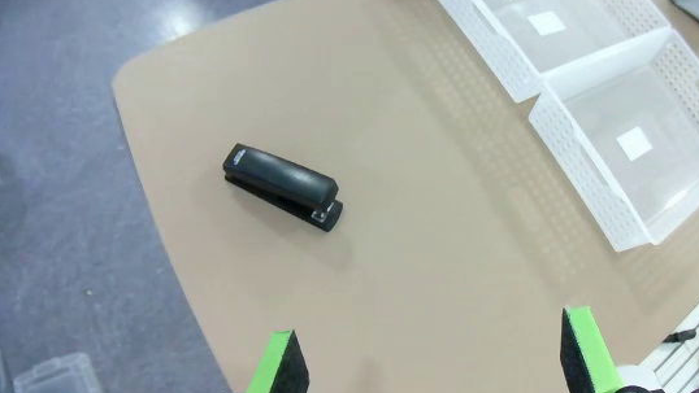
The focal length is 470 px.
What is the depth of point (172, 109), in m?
0.473
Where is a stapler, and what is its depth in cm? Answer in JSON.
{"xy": [283, 187], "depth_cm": 40.7}
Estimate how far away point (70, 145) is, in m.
1.367
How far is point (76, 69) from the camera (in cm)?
146.9
